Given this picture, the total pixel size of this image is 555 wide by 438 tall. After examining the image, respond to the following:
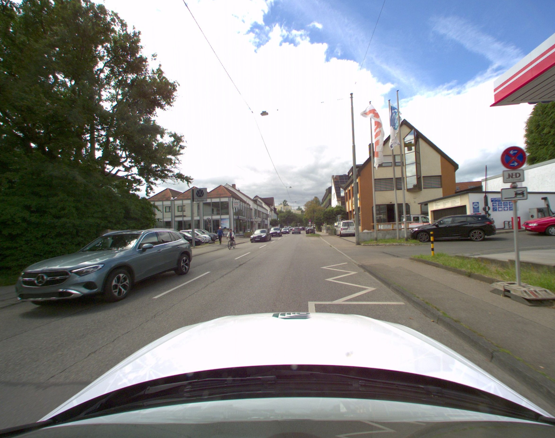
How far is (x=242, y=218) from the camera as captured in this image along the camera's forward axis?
42958 mm

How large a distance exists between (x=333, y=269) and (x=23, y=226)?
10.8 metres

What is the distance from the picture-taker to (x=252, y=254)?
43.3 ft

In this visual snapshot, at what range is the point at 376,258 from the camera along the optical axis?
31.0ft

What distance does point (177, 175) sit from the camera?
560 inches

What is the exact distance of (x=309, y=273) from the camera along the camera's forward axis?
7358 mm

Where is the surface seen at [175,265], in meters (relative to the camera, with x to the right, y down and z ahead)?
(-3.32, 1.53, 7.66)

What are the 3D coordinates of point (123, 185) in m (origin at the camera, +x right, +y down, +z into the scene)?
(-7.44, -1.60, 11.55)

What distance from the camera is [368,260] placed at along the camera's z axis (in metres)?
9.32

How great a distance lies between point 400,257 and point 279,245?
10594 mm

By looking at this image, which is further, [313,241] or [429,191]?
[429,191]

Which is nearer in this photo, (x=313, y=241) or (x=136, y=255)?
(x=136, y=255)

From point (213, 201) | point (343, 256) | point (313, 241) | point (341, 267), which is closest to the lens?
point (341, 267)

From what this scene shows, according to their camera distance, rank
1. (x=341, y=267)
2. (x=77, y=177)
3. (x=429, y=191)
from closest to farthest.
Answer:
1. (x=341, y=267)
2. (x=77, y=177)
3. (x=429, y=191)

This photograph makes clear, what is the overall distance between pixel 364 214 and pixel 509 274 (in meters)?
23.2

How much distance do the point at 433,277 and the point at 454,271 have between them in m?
0.88

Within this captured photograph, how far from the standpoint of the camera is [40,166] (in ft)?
36.8

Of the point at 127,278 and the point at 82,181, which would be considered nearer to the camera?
the point at 127,278

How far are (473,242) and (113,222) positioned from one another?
18.2 m

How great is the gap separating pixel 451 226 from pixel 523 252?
5.71m

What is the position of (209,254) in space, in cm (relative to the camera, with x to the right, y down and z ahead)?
(-428, 226, 1475)

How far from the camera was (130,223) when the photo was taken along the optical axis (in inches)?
470

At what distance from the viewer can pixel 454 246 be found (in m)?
11.2
